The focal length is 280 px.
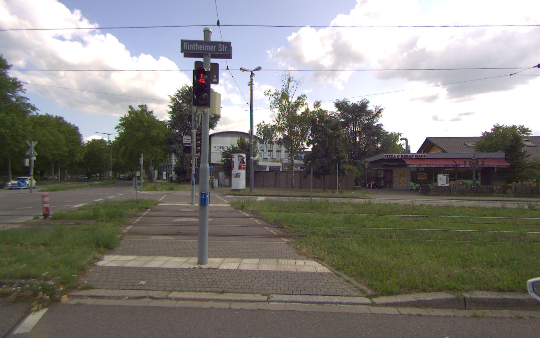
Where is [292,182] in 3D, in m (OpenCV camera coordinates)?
(2.52, 1.31, 34.35)

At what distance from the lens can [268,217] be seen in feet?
31.1

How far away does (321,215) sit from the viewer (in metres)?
9.15

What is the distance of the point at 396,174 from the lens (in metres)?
32.4

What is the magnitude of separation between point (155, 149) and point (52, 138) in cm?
2462

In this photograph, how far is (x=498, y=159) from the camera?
91.7ft

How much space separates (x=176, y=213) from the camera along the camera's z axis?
1038 cm

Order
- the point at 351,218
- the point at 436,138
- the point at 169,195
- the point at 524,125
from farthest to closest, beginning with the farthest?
the point at 436,138 > the point at 524,125 > the point at 169,195 > the point at 351,218

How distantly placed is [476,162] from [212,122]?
1514 inches

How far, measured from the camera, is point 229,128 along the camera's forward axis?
2009 inches

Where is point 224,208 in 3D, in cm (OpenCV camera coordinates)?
(-201, 154, 1181)

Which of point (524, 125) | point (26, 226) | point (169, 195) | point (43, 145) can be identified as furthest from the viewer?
point (43, 145)

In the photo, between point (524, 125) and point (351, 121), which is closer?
point (524, 125)

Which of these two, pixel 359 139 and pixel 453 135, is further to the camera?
pixel 359 139

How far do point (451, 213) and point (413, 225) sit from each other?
399 centimetres

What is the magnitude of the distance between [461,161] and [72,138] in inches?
3468

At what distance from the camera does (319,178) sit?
3526 cm

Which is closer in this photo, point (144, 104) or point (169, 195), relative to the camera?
point (169, 195)

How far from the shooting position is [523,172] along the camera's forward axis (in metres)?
27.3

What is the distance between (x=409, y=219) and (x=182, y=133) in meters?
46.9

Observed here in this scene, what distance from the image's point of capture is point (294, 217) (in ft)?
28.8

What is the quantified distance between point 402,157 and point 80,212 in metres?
29.2

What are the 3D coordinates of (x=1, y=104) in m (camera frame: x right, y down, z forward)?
(-39.70, -9.40, 40.66)
